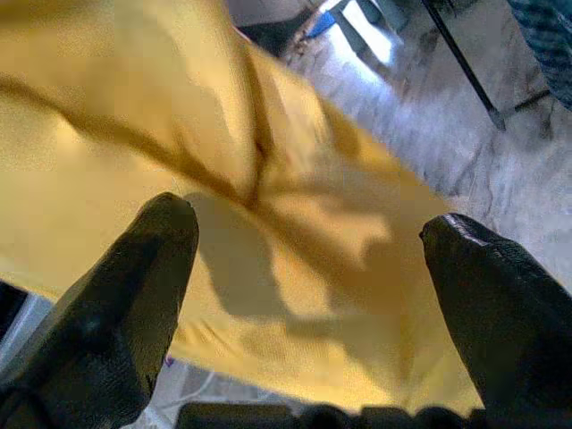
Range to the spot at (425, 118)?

116.1 cm.

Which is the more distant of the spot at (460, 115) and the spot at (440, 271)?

The spot at (460, 115).

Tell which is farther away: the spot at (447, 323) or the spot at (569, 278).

The spot at (569, 278).

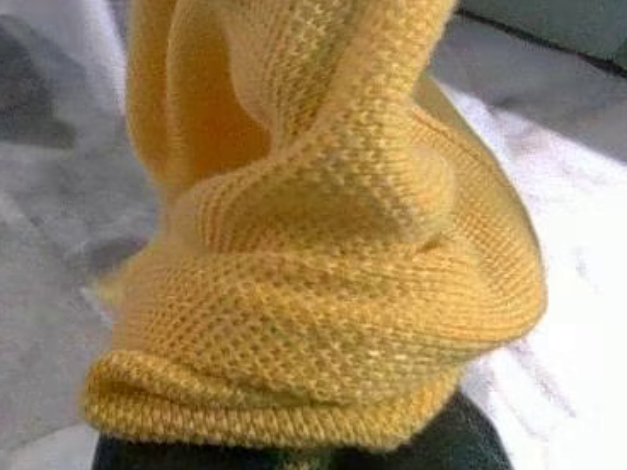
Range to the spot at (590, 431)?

81.1 cm.

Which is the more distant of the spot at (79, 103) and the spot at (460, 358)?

The spot at (79, 103).

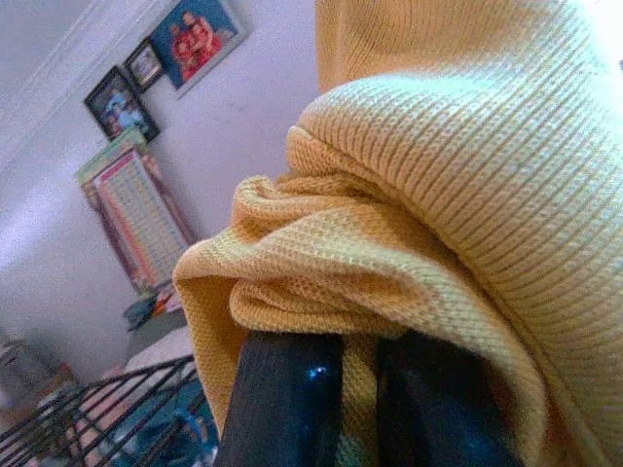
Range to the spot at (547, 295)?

5.7 cm.

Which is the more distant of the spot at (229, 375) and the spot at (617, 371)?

The spot at (229, 375).

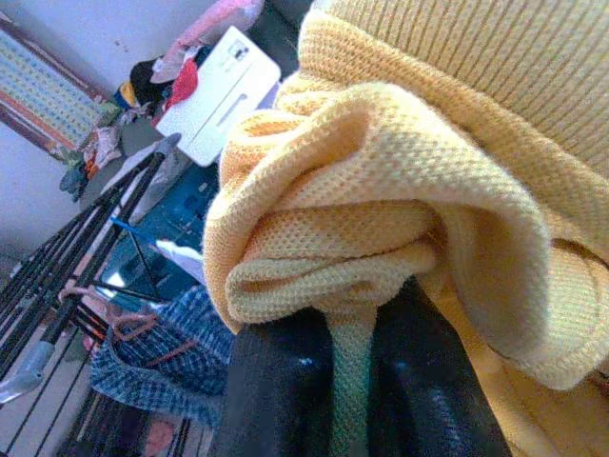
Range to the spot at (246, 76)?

110.8 cm.

